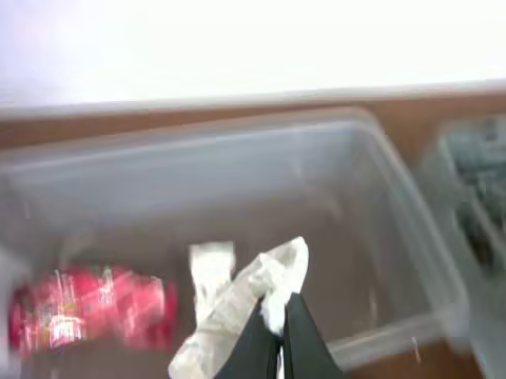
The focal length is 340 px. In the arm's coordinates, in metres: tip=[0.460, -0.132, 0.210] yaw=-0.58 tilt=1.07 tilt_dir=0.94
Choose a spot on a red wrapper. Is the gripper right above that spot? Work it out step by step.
Red wrapper: pixel (89, 308)
Where the gripper would land: below the image
Offset right in the image ≈ -0.129 m
Offset up in the image ≈ 0.046 m
Image right, in the arm's axes = (cos(yaw), sin(yaw)) = (cos(-0.58), sin(-0.58)) = (0.836, -0.548)
Image up, in the arm's axes = (-sin(yaw), cos(yaw)) = (0.548, 0.836)
Move = offset right × image right + offset up × image up = -0.129 × (0.836, -0.548) + 0.046 × (0.548, 0.836) = (-0.083, 0.109) m
Target = tip + move = (0.460, -0.132) + (-0.083, 0.109) = (0.377, -0.023) m
Distance to move = √((-0.083)² + 0.109²) = 0.137 m
Lined up (within 0.02 m)? 0.137 ≥ 0.02, so no
